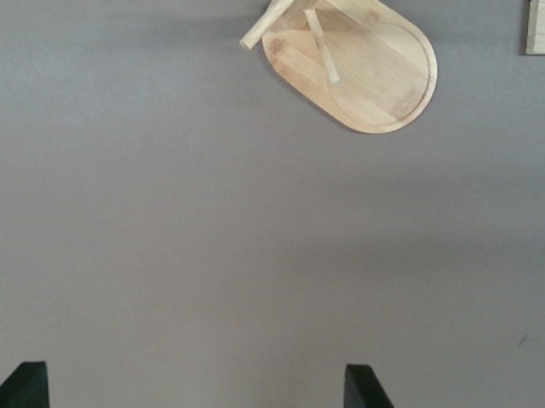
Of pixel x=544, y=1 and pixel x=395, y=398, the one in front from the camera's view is pixel x=544, y=1.
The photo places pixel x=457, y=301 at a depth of 66 centimeters.
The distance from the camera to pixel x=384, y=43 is 60 centimeters.
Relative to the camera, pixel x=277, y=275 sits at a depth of 65 centimeters.
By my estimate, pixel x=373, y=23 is 59 centimeters from the camera.
